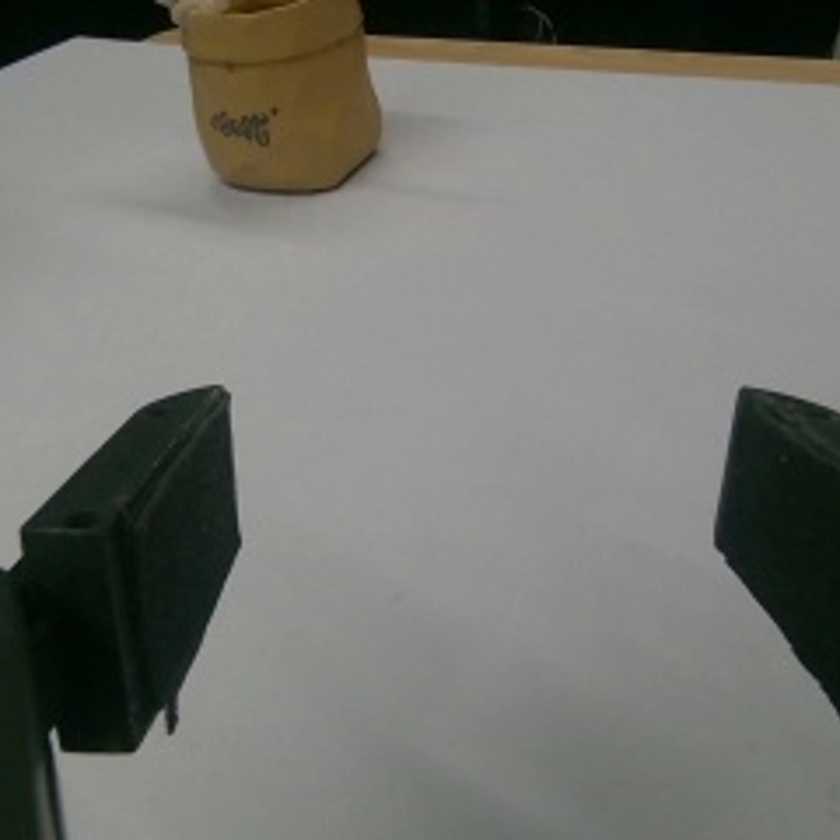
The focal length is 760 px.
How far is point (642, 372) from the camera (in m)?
0.22
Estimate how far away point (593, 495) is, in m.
0.19
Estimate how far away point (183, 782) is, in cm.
14.9
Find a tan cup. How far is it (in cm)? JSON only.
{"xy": [278, 61], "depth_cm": 30.2}
